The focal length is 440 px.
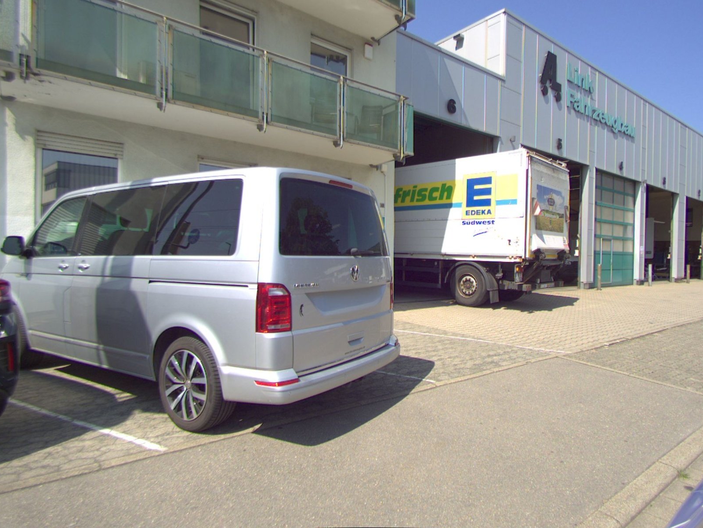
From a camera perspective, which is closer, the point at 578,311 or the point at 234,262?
the point at 234,262

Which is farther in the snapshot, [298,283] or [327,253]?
[327,253]

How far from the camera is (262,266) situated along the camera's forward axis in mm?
2881

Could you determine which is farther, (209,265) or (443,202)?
(443,202)

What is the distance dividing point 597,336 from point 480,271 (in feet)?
11.5

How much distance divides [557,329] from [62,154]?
8582 millimetres

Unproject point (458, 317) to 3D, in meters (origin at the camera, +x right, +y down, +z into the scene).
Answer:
(2.23, 1.08, 8.98)

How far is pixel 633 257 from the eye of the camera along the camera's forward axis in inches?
780

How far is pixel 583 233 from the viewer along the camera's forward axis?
1694 cm

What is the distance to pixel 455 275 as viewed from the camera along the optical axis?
11030 mm

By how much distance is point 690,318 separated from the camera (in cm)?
981

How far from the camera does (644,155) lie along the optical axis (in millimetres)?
19710

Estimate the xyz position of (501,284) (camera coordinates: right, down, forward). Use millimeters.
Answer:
(3632, 462, 10359)

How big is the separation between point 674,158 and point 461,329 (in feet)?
70.3

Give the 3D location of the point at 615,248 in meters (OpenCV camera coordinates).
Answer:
(11.55, -0.63, 18.59)

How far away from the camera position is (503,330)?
7.74m

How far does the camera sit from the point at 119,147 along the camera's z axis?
22.8 feet

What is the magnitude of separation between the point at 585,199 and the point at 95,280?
17.3 meters

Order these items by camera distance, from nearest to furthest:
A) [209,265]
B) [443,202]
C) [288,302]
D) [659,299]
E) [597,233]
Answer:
1. [288,302]
2. [209,265]
3. [443,202]
4. [659,299]
5. [597,233]

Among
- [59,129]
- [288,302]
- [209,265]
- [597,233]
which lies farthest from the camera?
[597,233]

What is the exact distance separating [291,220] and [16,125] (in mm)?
5419

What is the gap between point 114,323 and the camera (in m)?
3.77

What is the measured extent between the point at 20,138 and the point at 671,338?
10770 mm
